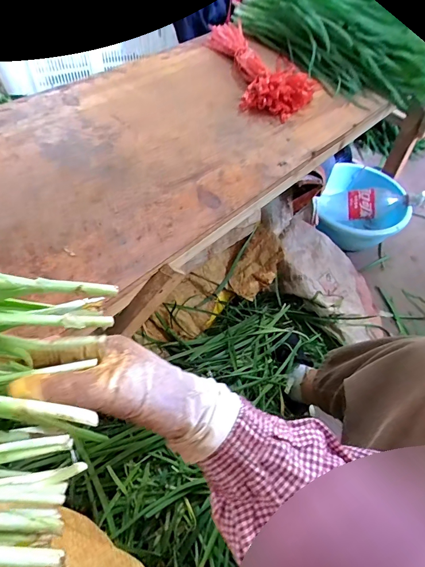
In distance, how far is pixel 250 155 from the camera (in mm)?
533

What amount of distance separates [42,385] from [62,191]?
35.6 centimetres

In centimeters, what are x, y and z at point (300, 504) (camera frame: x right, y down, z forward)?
(5.7, 14.4, 23.0)

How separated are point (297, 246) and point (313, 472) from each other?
26.72 inches

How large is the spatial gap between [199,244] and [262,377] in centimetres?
35.4

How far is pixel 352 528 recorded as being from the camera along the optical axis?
0.735 feet

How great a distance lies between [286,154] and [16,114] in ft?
1.452

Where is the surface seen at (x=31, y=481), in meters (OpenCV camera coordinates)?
(-0.094, 0.103, 0.184)

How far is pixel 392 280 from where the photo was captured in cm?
91.7

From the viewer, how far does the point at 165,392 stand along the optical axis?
0.222m

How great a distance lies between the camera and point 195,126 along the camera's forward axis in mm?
574

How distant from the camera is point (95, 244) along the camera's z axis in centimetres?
42.7

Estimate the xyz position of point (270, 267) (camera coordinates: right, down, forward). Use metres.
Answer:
(0.133, -0.036, 0.805)

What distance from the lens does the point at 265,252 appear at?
825 millimetres

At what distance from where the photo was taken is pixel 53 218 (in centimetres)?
44.6

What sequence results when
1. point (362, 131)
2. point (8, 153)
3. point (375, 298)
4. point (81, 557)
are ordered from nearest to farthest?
point (81, 557), point (8, 153), point (362, 131), point (375, 298)

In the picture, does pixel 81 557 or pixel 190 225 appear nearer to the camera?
pixel 81 557

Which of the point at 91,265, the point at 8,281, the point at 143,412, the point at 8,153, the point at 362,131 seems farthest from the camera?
the point at 362,131

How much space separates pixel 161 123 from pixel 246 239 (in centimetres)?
35.3

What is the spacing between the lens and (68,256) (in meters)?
0.415

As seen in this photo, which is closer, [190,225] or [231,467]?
[231,467]

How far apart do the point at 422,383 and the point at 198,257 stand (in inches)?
19.02

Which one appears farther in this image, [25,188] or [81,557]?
[25,188]
